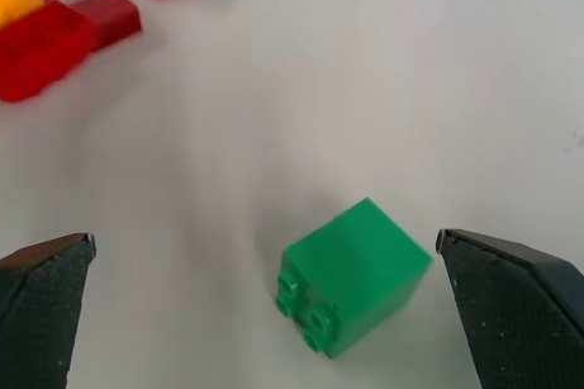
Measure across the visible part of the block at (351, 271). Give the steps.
True size ~ 4.6 cm
Opposite edges: (290, 318), (403, 232)
Size in pixels = sqrt((403 - 290)**2 + (318 - 232)**2) = 142 px
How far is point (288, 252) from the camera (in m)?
0.15
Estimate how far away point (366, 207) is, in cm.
15.8
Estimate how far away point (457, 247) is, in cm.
9.8
